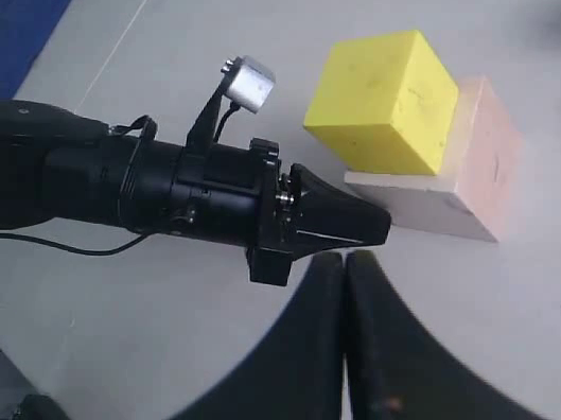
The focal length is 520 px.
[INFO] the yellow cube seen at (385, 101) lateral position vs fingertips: Right 2.6 cm
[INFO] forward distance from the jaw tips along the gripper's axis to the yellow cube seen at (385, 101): 16.9 cm
